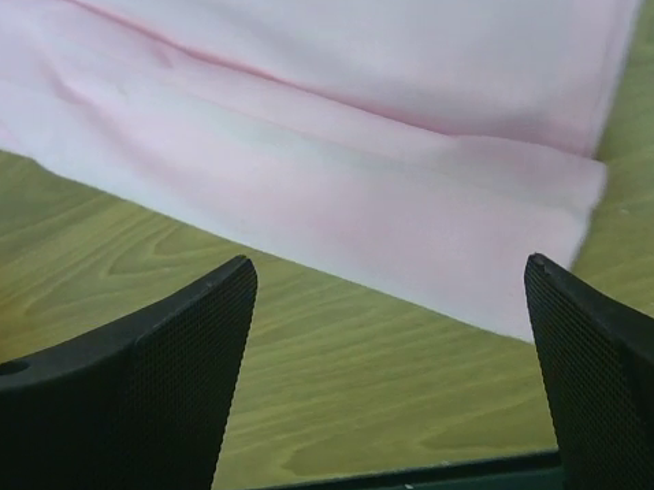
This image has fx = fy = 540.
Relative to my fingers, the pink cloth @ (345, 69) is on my left.
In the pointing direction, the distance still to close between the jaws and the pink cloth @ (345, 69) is 11.9 cm.
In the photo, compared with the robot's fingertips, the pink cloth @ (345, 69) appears higher.
